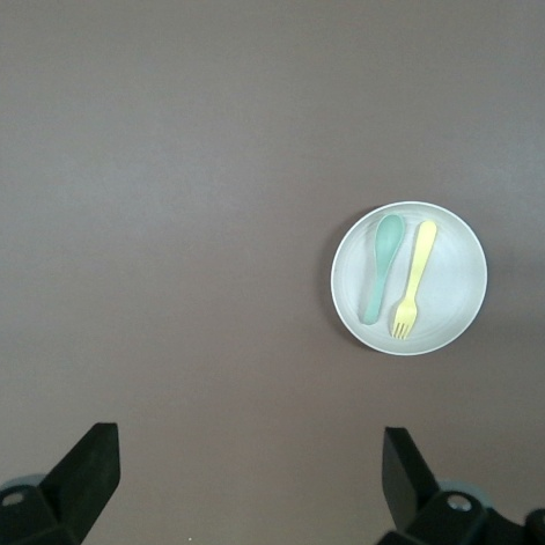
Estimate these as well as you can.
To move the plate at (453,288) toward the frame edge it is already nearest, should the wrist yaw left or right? left
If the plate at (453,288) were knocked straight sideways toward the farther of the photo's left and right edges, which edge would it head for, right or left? left
